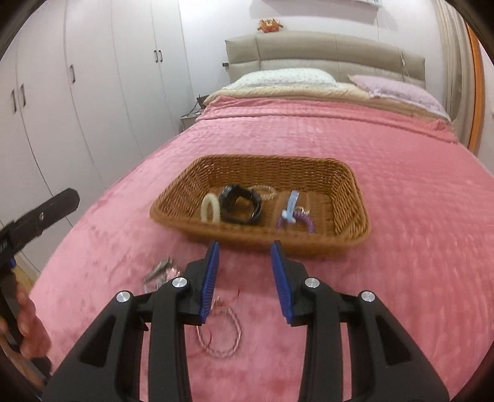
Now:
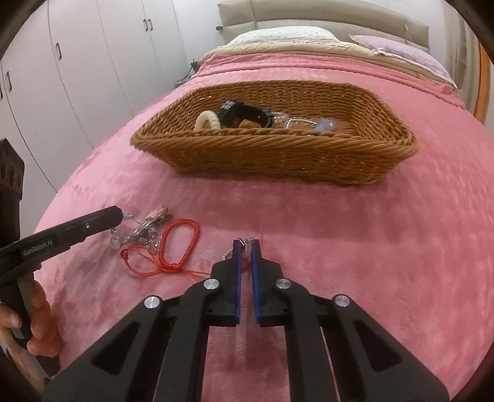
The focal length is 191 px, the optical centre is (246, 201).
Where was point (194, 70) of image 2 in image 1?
[200, 106]
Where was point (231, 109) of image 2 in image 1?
[229, 194]
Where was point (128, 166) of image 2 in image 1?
[143, 221]
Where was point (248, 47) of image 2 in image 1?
[251, 91]
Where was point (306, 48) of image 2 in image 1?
[306, 93]
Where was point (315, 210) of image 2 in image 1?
hidden
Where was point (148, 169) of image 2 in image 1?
[160, 229]
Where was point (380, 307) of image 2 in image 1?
hidden
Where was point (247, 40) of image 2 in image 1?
[251, 82]
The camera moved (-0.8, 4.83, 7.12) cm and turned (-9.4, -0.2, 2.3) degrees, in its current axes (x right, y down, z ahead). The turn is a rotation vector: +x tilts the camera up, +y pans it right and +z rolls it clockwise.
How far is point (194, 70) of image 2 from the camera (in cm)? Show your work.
Same point in image 1: (200, 106)
Lens distortion: too large to triangulate
Depth by eye: about 155.0 cm
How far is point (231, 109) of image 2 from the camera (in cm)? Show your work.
Same point in image 1: (229, 194)
Lens distortion: too large to triangulate
Depth by eye: about 19.1 cm
